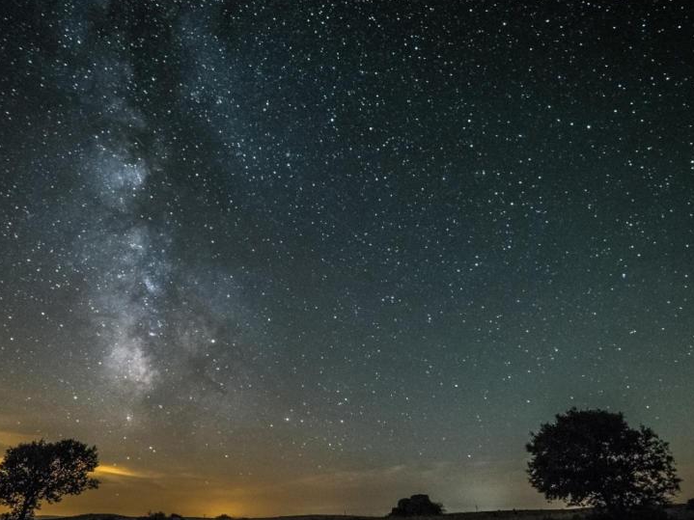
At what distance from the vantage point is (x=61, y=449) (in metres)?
27.4

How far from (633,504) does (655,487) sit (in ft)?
4.29

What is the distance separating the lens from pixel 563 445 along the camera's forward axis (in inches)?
891

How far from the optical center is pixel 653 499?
65.9 ft

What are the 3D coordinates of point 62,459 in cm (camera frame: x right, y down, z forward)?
(-1779, 1247, 2693)

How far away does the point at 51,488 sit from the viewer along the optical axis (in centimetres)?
2610

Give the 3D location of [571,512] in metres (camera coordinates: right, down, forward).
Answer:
(19.14, 21.53, 36.83)

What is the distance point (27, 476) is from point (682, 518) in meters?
38.5

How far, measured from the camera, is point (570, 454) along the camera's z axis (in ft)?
72.1

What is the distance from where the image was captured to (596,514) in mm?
21850

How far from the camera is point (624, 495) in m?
20.4

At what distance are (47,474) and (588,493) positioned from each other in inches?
1194

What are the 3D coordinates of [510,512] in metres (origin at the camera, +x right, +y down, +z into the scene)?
(14.65, 22.73, 38.86)

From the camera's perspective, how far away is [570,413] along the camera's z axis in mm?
24317

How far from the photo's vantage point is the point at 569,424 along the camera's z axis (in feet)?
77.1
